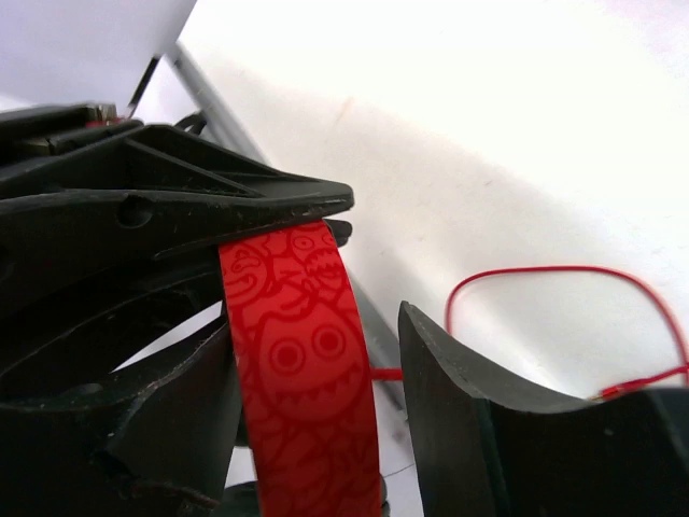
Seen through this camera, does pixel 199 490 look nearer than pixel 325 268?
Yes

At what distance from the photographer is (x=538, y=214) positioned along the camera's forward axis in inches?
11.24

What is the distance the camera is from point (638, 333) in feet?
0.790

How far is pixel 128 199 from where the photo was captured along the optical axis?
0.350 ft

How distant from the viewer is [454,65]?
1.125 feet

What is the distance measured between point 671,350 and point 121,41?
0.791 meters

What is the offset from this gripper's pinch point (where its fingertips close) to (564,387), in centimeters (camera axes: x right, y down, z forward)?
(14.4, 6.0, 11.2)

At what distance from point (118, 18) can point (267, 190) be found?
678mm

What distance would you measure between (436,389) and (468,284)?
23.0 cm

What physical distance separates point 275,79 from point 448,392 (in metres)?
0.489

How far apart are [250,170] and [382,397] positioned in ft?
0.787

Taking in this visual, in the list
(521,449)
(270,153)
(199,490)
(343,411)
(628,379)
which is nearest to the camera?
(521,449)

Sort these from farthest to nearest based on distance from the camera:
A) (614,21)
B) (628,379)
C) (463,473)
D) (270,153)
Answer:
(270,153) → (614,21) → (628,379) → (463,473)

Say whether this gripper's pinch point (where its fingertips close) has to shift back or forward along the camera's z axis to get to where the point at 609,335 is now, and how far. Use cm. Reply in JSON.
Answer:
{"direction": "forward", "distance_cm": 10.0}

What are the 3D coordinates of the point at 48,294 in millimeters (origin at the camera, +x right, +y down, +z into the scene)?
(-69, 7, 97)

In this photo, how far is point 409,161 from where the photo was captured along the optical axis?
35.8 centimetres

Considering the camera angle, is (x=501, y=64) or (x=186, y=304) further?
(x=501, y=64)

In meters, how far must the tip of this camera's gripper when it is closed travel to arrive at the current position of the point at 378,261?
0.219

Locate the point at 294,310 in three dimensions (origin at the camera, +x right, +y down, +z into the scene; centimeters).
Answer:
(-1.4, 1.3, 11.7)

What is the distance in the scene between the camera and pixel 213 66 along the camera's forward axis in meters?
0.589

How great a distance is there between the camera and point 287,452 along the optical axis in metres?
0.109

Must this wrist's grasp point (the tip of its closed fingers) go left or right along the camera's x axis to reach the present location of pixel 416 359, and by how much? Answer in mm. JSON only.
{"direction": "right", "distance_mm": 26}

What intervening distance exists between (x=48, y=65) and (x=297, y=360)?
75.0cm

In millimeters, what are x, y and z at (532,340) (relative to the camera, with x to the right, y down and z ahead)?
(124, 50, 277)

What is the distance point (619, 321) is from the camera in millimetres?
247

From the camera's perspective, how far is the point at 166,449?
7.4 cm

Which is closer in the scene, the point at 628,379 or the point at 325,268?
the point at 325,268
